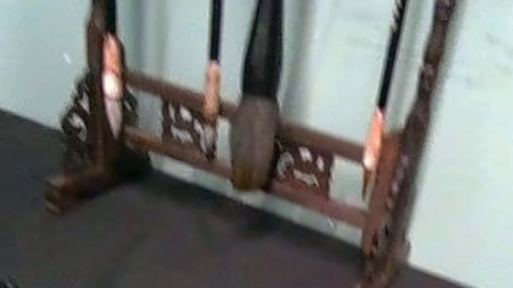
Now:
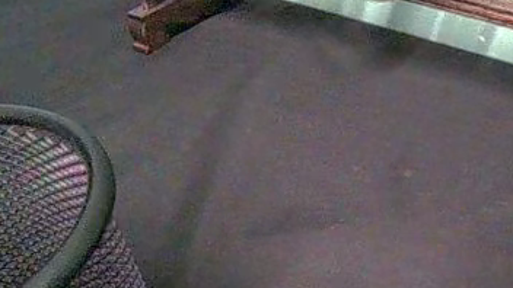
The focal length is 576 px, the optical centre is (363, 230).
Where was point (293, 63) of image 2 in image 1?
[179, 230]
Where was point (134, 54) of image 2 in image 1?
[47, 214]
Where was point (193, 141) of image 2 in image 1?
[85, 287]
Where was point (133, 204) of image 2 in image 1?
out of view
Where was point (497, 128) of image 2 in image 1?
out of view
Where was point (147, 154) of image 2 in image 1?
out of view
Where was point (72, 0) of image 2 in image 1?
out of view
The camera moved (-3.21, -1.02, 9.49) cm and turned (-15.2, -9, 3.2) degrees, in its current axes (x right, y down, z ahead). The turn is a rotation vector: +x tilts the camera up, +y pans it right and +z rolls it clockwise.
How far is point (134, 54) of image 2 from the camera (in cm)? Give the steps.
In image 1: (47, 214)
Lens distortion: small
With the camera's turn undone = (47, 214) rotated by (15.2, 9, -3.2) degrees = (143, 78)
Parallax in y = 78 - 54 = 24 px
Pixels from centre = 78 - 230 = -152 px
Depth = (focal length × move down - pixels from centre × move ahead) / parallax = (576 × (-1.02) - (-152) × 9.49) / 24 = (-587.52 - (-1442.48)) / 24 = 854.96 / 24 = 35.6 cm
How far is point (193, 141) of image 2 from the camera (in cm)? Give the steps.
In image 1: (85, 287)
Lens distortion: small
With the camera's turn undone = (85, 287) rotated by (15.2, 9, -3.2) degrees = (188, 146)
Parallax in x = 188 - 193 = -5 px, too small to triangulate
Estimated depth ≈ 29.3 cm
